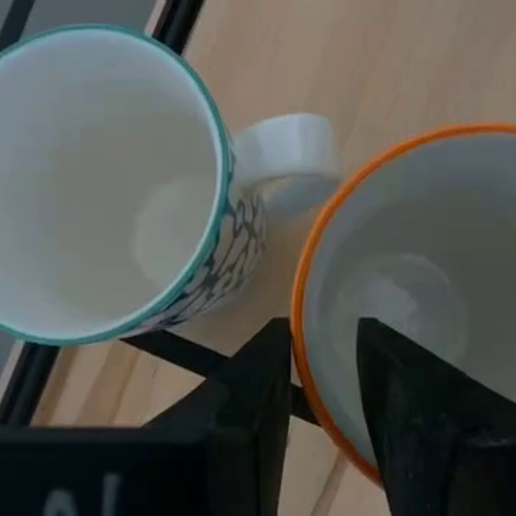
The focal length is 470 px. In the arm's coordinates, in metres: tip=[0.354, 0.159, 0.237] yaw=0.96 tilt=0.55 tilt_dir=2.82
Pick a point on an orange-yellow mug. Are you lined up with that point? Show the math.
Orange-yellow mug: at (510, 188)
Going straight down, the gripper lands at: (352, 345)
Offset right in the image ≈ 0.045 m
Offset up in the image ≈ 0.039 m
Image right, in the arm's axes = (cos(yaw), sin(yaw)) = (cos(0.96), sin(0.96)) = (0.574, 0.819)
Image up, in the arm's axes = (-sin(yaw), cos(yaw)) = (-0.819, 0.574)
Move = offset right × image right + offset up × image up = 0.045 × (0.574, 0.819) + 0.039 × (-0.819, 0.574) = (-0.006, 0.059) m
New position = tip + move = (0.354, 0.159) + (-0.006, 0.059) = (0.348, 0.218) m
Distance to move = √((-0.006)² + 0.059²) = 0.059 m
Lined up (within 0.02 m)? 0.059 ≥ 0.02, so no
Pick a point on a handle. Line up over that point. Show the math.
Handle: at (284, 149)
Going straight down, the gripper lands at: (352, 345)
Offset right in the image ≈ -0.011 m
Offset up in the image ≈ 0.049 m
Image right, in the arm's axes = (cos(yaw), sin(yaw)) = (cos(0.96), sin(0.96)) = (0.574, 0.819)
Image up, in the arm's axes = (-sin(yaw), cos(yaw)) = (-0.819, 0.574)
Move = offset right × image right + offset up × image up = -0.011 × (0.574, 0.819) + 0.049 × (-0.819, 0.574) = (-0.046, 0.019) m
New position = tip + move = (0.354, 0.159) + (-0.046, 0.019) = (0.308, 0.178) m
Distance to move = √((-0.046)² + 0.019²) = 0.050 m
Lined up to begin with (within 0.02 m)? 0.050 ≥ 0.02, so no
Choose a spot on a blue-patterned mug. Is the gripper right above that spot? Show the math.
Blue-patterned mug: at (93, 115)
Going straight down, the gripper lands at: (352, 345)
Offset right in the image ≈ -0.066 m
Offset up in the image ≈ 0.063 m
Image right, in the arm's axes = (cos(yaw), sin(yaw)) = (cos(0.96), sin(0.96)) = (0.574, 0.819)
Image up, in the arm's axes = (-sin(yaw), cos(yaw)) = (-0.819, 0.574)
Move = offset right × image right + offset up × image up = -0.066 × (0.574, 0.819) + 0.063 × (-0.819, 0.574) = (-0.089, -0.018) m
New position = tip + move = (0.354, 0.159) + (-0.089, -0.018) = (0.265, 0.141) m
Distance to move = √((-0.089)² + (-0.018)²) = 0.091 m
Lined up (within 0.02 m)? 0.091 ≥ 0.02, so no
